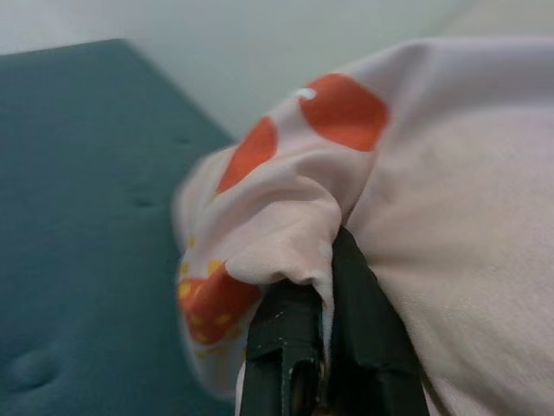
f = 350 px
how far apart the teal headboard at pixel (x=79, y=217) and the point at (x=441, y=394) approximately 322mm
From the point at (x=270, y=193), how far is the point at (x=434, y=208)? approximately 41mm
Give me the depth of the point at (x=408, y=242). approximately 84mm
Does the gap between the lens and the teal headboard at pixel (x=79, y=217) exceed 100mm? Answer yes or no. yes
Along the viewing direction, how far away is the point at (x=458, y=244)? approximately 73mm
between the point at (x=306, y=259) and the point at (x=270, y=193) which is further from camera the point at (x=270, y=193)
